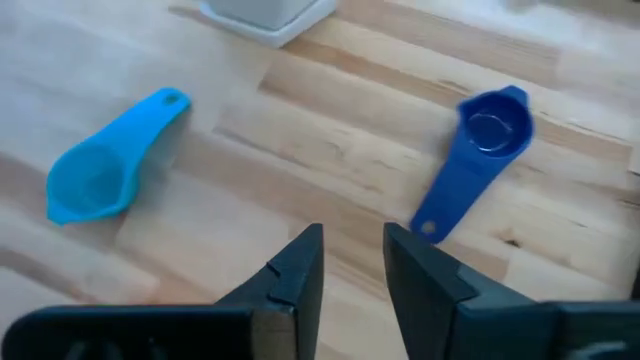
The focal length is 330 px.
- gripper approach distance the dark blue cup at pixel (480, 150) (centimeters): 14
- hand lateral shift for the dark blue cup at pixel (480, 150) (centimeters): right: 11
